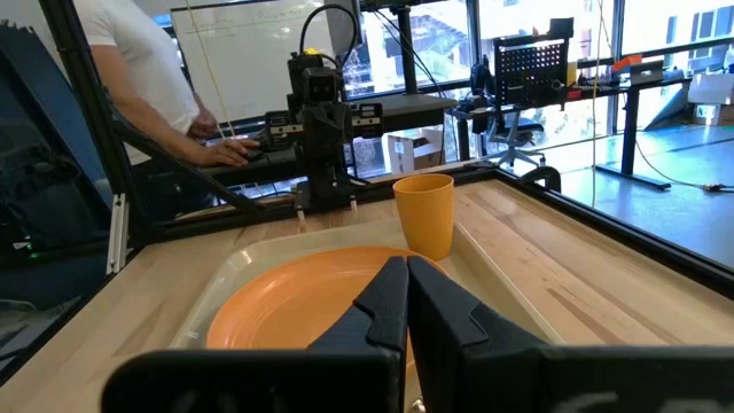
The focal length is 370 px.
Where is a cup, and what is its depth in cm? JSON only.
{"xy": [416, 205], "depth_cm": 47.1}
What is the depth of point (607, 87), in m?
2.61
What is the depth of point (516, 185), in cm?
74.0
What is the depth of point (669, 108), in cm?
390.7
